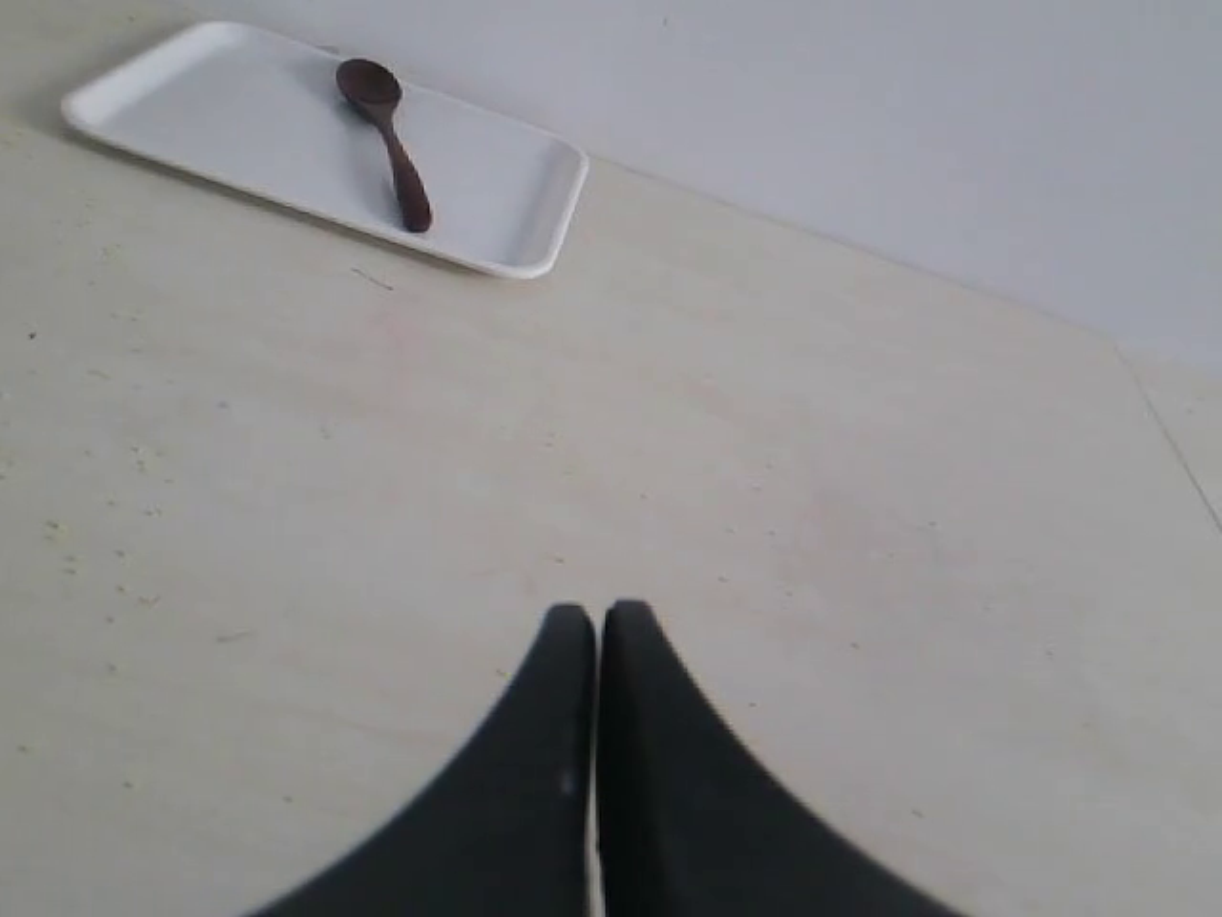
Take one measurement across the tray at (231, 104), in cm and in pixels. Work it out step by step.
Actual span: about 26.2 cm
Opposite edges: (121, 65), (570, 220)
Span in the image = sqrt((570 - 121)^2 + (220 - 65)^2) = 475 px
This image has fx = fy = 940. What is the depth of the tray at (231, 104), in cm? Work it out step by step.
Distance from the camera = focal length * actual span / span in the image = 940 * 26.2 / 475 = 51.8 cm
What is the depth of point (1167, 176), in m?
0.62
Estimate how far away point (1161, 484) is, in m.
0.55
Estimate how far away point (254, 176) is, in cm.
49.6
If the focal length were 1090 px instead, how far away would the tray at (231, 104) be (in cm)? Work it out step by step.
Distance from the camera = focal length * actual span / span in the image = 1090 * 26.2 / 475 = 60.1 cm
